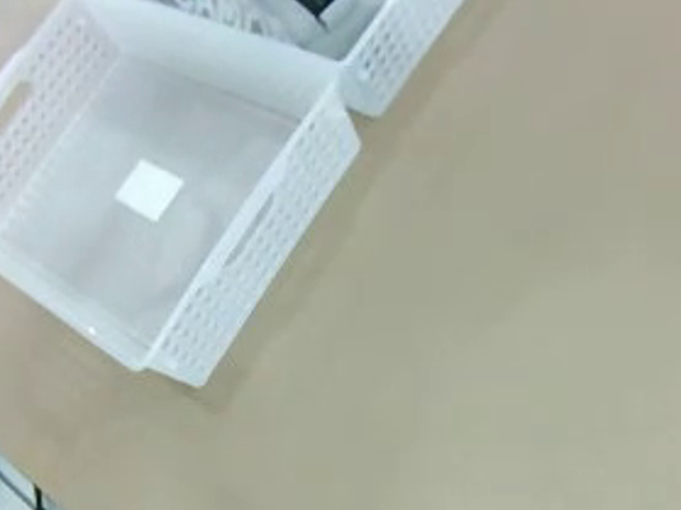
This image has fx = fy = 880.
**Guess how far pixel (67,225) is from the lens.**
~66.6 centimetres

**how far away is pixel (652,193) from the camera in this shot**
~49.9 centimetres

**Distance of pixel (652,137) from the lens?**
~51.5 centimetres

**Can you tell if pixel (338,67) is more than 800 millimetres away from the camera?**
Nope

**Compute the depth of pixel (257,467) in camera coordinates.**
~52.0 centimetres

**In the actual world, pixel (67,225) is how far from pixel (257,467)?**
~26.5 centimetres

